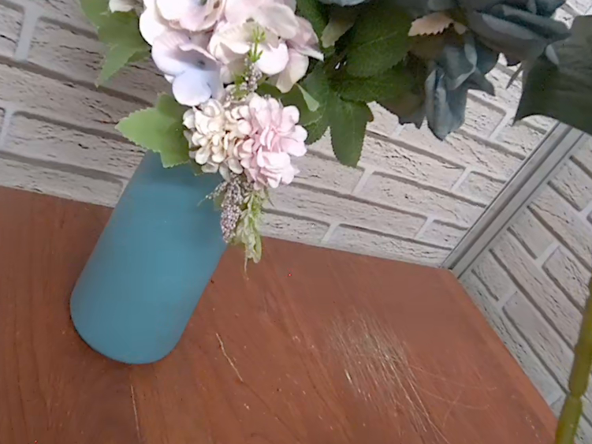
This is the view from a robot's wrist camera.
Q: Estimate the camera's range to the point at <64, 18>. Report lengths in cm. Digits only.
A: 46.5
Q: How far is the point at <65, 252> away from the point at <64, 18>? Report lengths in cm. Digits only.
A: 20.0
Q: In terms of distance from the camera, does the point at <59, 107> exceed the point at <89, 318>? (Y/N)
A: Y.
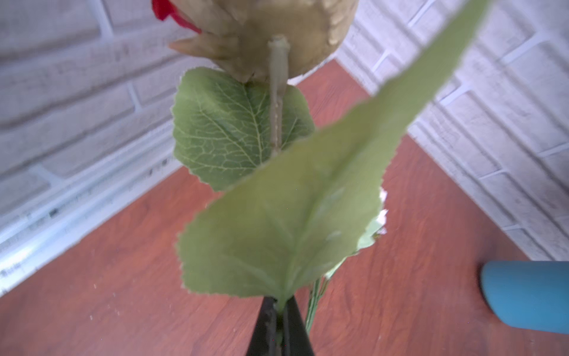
Q: Estimate the camera's range to the point at <106, 86>. Report lengths in cm. Digits only.
A: 20.0
Q: How far is the point at <147, 68> away from the point at <368, 53>? Report lengths in cm. Digits only.
A: 42.6
Q: In terms of distance from the camera, does the point at <368, 53> exceed the point at <130, 294>? (Y/N)
A: Y.
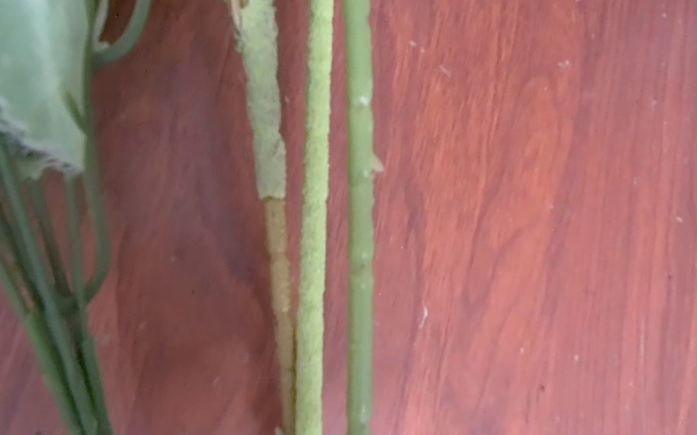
Q: Estimate the camera's range to the point at <179, 132>. Report lengths in cm. Digits only.
A: 12.4
Q: How far is the point at <99, 331> away from the point at <425, 312>? Report lengths in cm. Digits only.
A: 8.6
Q: In terms of distance from the camera, does the point at <576, 158> exceed the point at <99, 331>? (Y/N)
A: Y.
